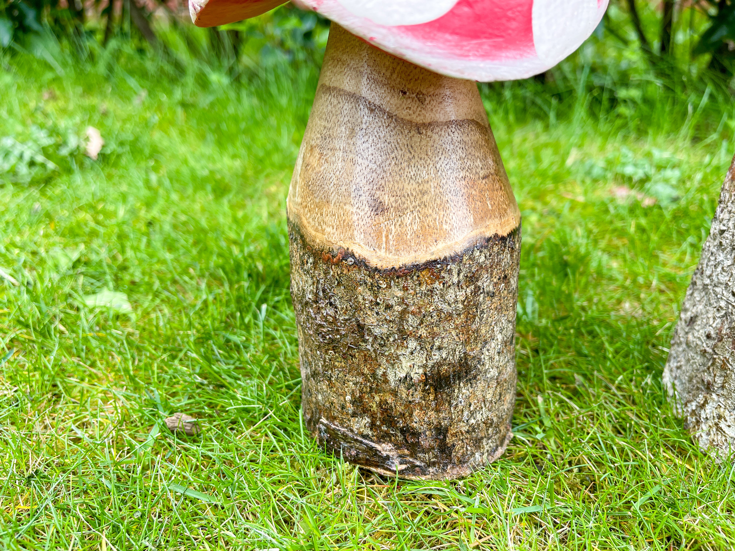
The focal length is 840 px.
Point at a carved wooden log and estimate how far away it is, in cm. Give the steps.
Pixel: (402, 269)
Opposite edges: (383, 53), (420, 475)
Span in the image = sqrt((420 - 383)^2 + (475 - 53)^2) = 424 px
Real span: about 22.5 cm
Distance from the camera = focal length * real span / span in the image = 840 * 22.5 / 424 = 44.6 cm
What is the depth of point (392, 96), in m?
0.416
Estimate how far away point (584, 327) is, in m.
0.610
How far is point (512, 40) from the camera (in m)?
0.362
